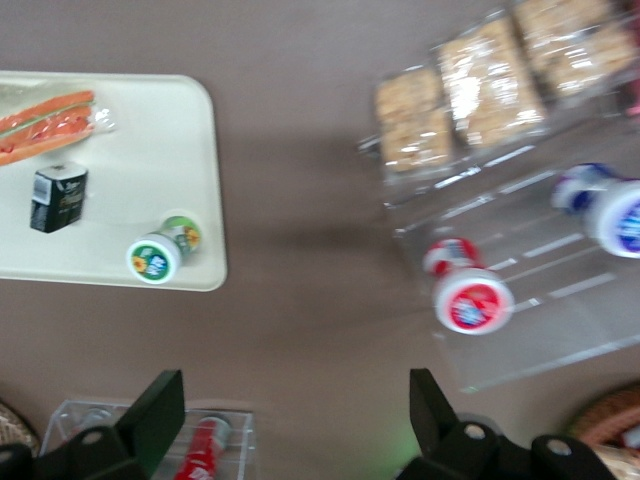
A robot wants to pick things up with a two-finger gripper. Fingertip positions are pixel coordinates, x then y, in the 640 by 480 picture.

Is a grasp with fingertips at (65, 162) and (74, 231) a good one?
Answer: No

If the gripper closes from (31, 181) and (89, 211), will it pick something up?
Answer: Yes

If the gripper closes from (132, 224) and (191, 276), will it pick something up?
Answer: Yes

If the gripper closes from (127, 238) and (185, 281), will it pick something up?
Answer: Yes

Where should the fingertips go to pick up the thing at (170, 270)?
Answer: [[138, 225], [188, 272]]

